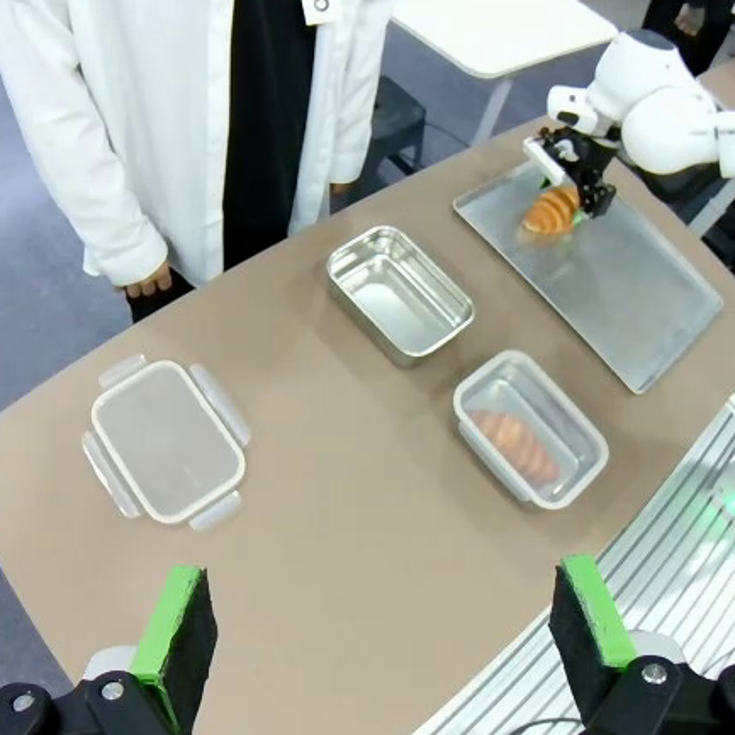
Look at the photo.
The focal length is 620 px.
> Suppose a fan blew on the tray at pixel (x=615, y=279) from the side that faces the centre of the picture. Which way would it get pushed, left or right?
Right
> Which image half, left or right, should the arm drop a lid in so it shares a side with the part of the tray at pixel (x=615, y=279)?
Right
